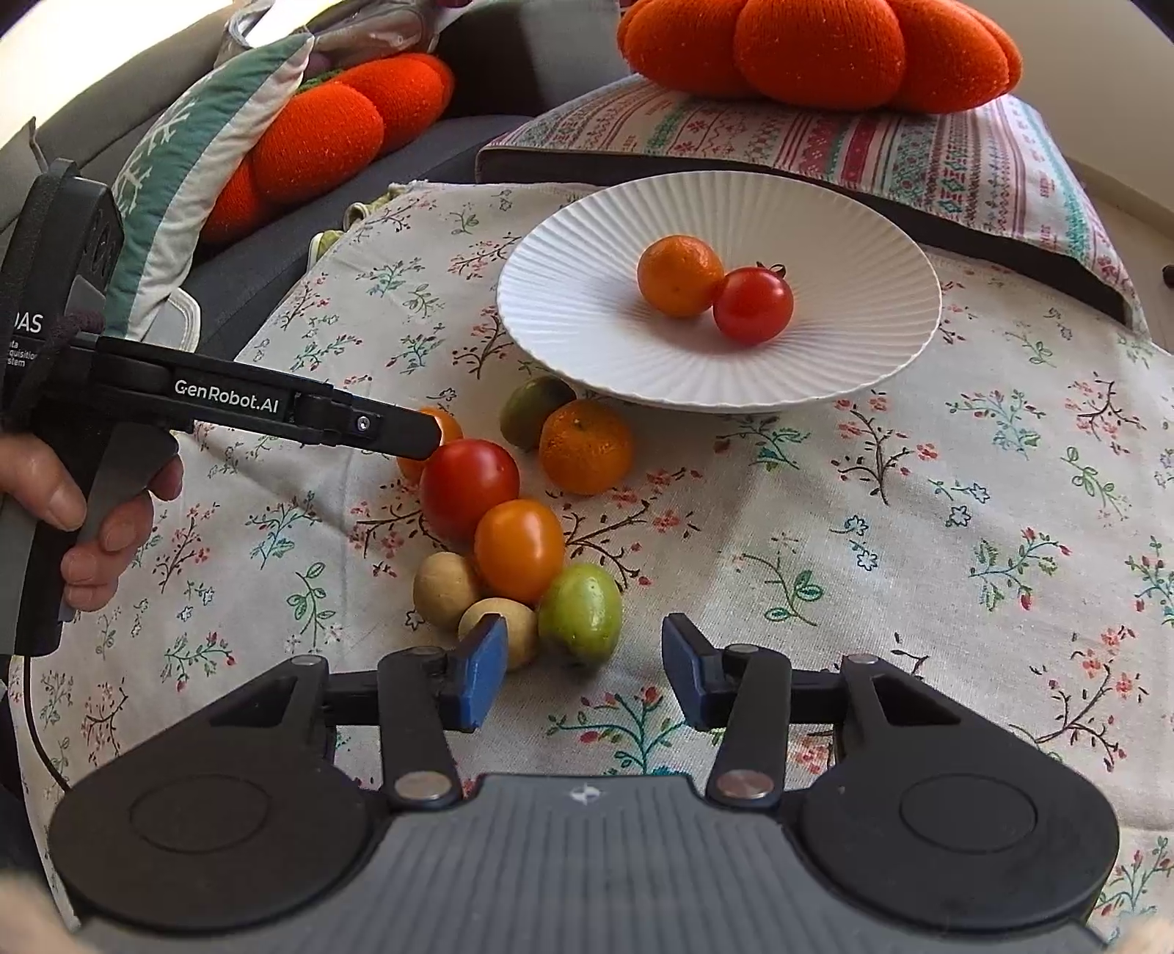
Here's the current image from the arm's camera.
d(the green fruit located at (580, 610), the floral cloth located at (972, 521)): 6.1 in
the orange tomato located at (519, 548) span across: 1.3 in
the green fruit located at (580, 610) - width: 1.1 in
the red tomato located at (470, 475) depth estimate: 8.0 in
